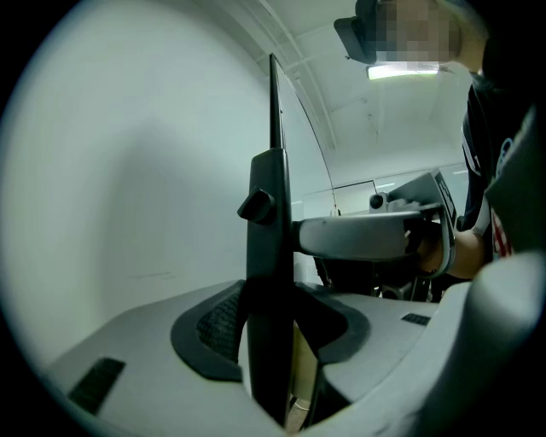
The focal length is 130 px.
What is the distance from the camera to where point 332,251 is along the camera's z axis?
0.071 m

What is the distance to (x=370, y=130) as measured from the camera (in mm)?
2022

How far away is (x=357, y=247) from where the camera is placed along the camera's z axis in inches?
2.45

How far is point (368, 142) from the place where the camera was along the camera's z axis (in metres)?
2.177

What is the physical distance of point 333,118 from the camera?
1927 millimetres

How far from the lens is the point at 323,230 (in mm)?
75

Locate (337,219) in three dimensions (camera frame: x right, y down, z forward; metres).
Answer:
(0.038, 0.001, 0.071)

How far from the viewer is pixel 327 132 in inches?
86.11

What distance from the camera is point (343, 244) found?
0.222ft

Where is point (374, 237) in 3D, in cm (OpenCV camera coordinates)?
(5.4, 1.0, 5.7)

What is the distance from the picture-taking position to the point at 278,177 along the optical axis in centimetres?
10.2
